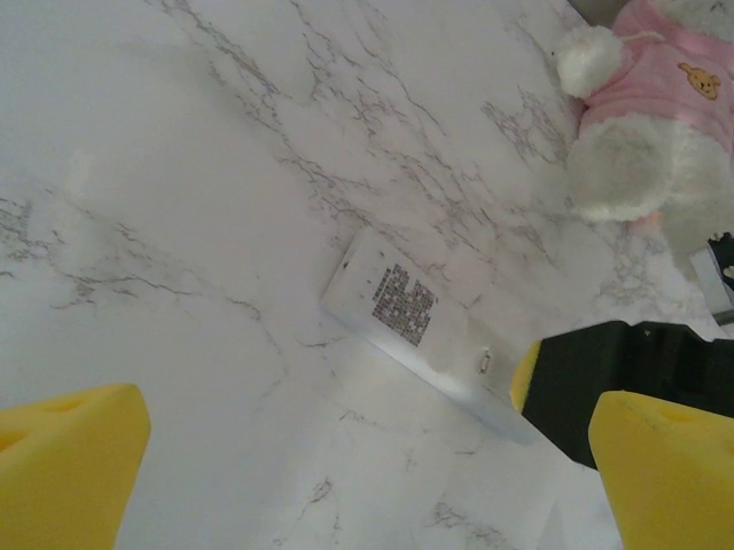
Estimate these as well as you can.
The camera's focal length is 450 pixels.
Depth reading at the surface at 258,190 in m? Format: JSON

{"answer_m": 0.214}

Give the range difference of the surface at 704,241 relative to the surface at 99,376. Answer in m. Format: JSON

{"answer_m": 0.156}

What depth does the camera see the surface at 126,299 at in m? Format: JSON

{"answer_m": 0.176}

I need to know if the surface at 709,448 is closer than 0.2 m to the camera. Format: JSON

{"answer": true}

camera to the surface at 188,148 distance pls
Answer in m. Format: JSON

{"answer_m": 0.196}

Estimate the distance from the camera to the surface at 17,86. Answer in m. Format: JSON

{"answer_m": 0.162}

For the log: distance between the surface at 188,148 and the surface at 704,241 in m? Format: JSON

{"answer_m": 0.351}

